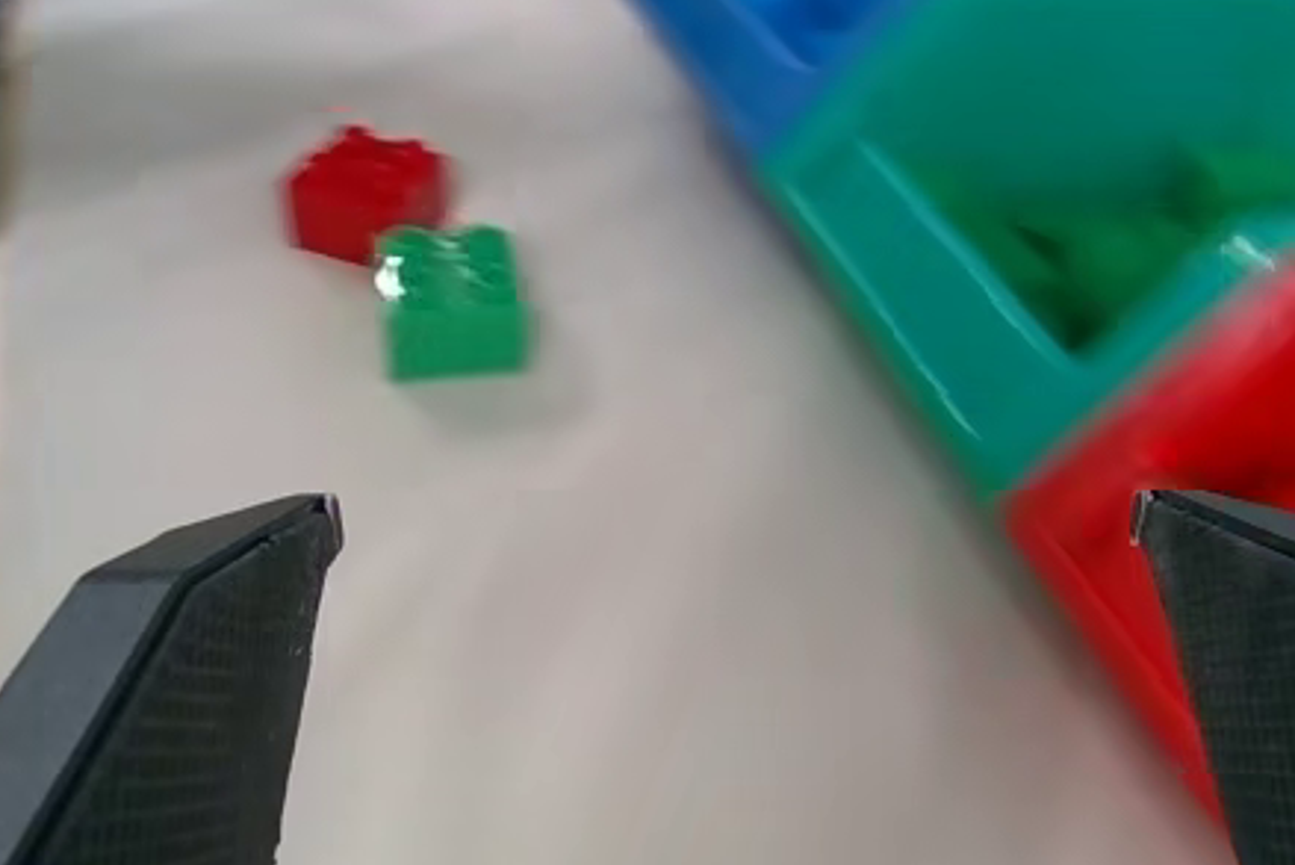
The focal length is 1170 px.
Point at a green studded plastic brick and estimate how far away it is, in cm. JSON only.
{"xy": [446, 281], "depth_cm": 25.7}
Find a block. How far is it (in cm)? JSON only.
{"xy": [367, 184], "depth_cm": 28.1}
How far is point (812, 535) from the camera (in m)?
0.230
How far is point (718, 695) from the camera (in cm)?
20.0
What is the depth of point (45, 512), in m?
0.218
